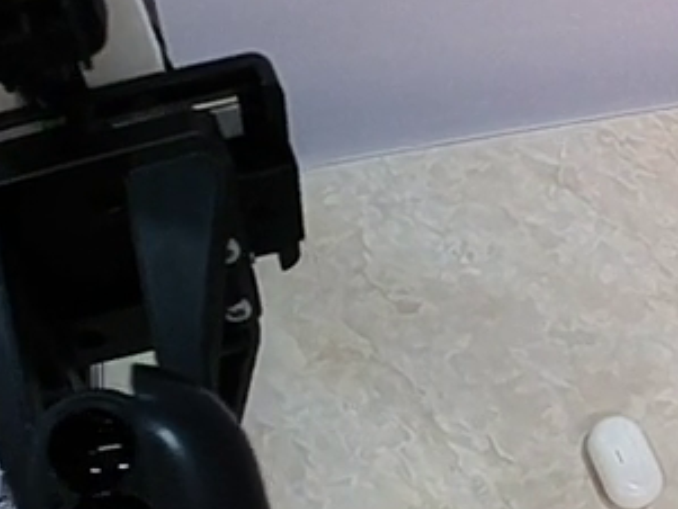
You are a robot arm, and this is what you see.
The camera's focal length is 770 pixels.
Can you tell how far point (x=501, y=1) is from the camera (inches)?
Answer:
Approximately 26.4 inches
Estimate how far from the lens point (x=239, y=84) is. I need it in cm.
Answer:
Approximately 16.8 centimeters
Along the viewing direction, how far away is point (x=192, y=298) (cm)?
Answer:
Approximately 13.5 centimeters
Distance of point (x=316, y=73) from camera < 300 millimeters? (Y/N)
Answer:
N
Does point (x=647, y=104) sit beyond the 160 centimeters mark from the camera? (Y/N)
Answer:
N
